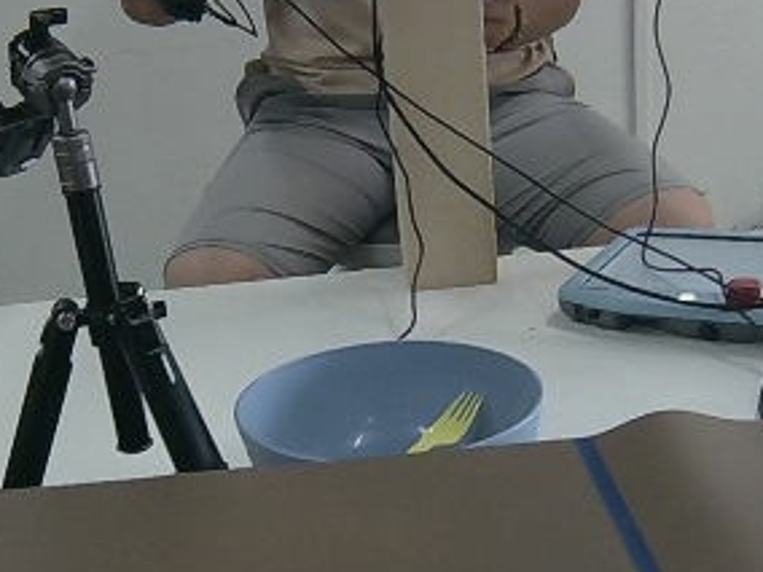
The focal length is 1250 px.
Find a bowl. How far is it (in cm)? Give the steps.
Position in the image: (345, 404)
Opposite edges: (234, 413), (539, 383)
Apparent size = sqrt((539 - 234)^2 + (413 - 383)^2) = 306 px
Actual size ≈ 19.6 cm
Depth = focal length * actual size / apparent size = 1250 * 19.6 / 306 = 80.1 cm
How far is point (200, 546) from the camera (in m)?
0.625
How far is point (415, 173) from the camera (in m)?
1.232
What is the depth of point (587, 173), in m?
1.466
